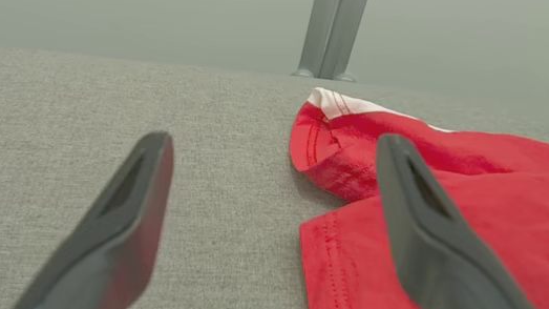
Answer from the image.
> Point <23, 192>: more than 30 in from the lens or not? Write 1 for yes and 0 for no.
0
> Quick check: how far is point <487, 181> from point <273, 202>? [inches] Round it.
5
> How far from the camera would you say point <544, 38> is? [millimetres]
791
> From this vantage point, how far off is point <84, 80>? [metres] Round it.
0.37
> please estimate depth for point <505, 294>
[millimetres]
72
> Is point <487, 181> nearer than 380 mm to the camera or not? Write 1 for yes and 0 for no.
1
